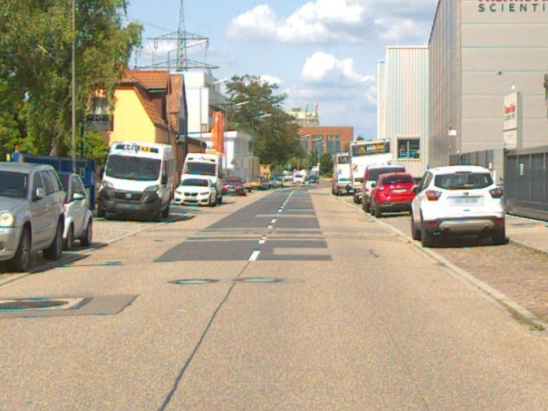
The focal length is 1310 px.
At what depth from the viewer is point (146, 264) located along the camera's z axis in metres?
23.6

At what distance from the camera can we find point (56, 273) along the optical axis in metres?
22.1

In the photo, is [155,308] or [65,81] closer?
[155,308]

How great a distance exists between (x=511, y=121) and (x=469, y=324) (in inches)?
1378

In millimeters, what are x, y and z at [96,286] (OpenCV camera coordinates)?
(-2568, 1109, 19234)

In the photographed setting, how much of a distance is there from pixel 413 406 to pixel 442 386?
3.29ft

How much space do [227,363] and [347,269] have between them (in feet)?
36.7

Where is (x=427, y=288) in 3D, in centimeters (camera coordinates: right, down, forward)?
(219, 113, 1872)

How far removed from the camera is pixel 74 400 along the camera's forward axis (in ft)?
31.0

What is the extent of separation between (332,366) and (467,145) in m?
48.4

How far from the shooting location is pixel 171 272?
21283 millimetres

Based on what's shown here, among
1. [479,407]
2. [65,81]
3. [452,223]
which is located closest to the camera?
[479,407]

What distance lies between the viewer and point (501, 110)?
2298 inches

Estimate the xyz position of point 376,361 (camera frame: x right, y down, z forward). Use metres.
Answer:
(0.88, 1.27, 11.25)

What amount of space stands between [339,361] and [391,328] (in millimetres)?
2595

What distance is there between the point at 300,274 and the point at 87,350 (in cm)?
848

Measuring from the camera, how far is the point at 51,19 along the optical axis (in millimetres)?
40310

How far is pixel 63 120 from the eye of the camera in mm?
49961

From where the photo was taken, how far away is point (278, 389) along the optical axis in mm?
9837

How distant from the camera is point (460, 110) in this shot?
5846 cm

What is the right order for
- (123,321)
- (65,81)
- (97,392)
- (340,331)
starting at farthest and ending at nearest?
(65,81) > (123,321) > (340,331) > (97,392)

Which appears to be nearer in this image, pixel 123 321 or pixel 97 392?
pixel 97 392

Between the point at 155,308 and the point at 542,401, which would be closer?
the point at 542,401
